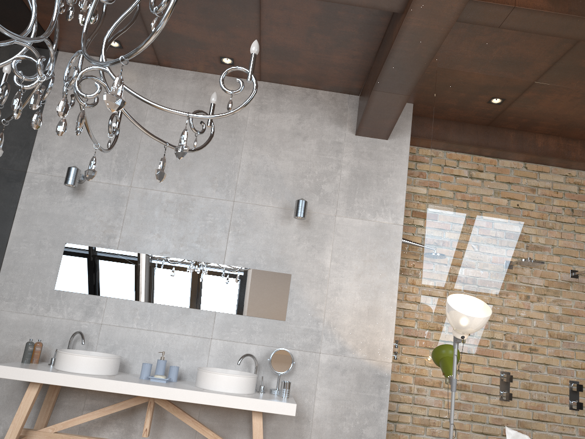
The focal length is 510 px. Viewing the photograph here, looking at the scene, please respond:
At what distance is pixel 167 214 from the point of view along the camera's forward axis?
419 cm

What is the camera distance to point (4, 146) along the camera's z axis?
3821 millimetres

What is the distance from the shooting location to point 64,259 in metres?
4.05

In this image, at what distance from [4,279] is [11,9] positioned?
2030 millimetres

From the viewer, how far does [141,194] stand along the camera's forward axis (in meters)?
4.21

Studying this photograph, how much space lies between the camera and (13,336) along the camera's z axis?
3903 millimetres

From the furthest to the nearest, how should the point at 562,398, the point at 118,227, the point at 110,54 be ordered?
the point at 110,54 > the point at 118,227 > the point at 562,398

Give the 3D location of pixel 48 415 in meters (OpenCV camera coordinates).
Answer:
(-1.80, 1.45, 3.74)

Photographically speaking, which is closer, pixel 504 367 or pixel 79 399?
pixel 504 367

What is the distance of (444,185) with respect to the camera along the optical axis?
372 centimetres

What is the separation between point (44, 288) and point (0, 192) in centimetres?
81

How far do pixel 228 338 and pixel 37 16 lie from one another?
2937 mm

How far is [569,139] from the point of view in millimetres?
3865

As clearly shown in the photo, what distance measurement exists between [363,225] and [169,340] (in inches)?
71.8

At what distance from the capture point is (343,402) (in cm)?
394

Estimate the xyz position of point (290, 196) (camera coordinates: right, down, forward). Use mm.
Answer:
(-17, -191, 4289)

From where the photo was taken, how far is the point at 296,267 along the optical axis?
164 inches

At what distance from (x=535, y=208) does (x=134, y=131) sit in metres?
3.26

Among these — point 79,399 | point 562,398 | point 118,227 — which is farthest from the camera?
point 118,227

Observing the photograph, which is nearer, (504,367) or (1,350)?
(504,367)

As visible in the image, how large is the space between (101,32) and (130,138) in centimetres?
87

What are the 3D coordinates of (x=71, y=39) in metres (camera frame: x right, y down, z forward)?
(-1.85, -1.51, 4.24)

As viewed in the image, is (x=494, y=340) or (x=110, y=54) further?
(x=110, y=54)
